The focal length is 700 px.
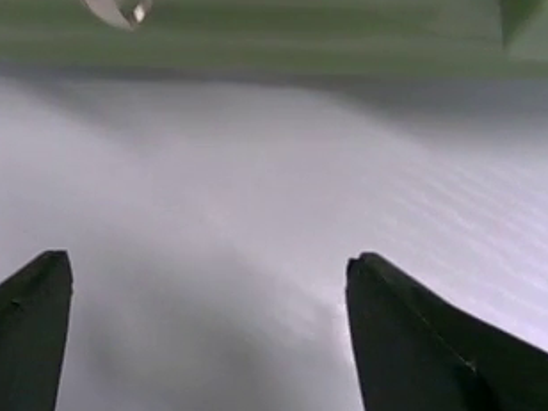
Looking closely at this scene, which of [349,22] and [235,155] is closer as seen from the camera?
[349,22]

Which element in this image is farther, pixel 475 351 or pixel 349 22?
pixel 349 22

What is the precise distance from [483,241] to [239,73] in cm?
9.4

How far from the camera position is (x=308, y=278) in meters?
0.216

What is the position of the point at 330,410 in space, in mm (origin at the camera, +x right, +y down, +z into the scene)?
(16, 59, 206)

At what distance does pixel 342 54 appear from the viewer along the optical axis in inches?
7.88

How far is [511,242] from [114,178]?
125mm

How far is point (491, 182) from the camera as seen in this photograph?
224 mm

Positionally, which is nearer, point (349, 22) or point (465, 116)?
point (349, 22)

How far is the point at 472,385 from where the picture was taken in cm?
8.5

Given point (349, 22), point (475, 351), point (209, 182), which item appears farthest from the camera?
point (209, 182)

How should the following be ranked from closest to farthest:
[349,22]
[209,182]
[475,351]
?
[475,351]
[349,22]
[209,182]

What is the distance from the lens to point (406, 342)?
11.0cm

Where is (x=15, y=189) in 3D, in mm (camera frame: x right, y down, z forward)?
(-85, -5, 224)

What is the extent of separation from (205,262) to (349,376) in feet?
0.178

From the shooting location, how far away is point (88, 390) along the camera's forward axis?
0.679 ft

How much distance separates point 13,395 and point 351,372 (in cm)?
12.1

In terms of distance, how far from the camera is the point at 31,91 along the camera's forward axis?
9.18 inches

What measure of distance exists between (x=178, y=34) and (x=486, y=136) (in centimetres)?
10.4

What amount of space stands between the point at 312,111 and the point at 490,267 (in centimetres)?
7.3

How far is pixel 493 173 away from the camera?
0.736 feet

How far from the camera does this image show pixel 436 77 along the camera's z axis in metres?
0.233

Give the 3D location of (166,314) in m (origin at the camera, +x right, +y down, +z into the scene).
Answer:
(-0.033, 0.033, 0.213)
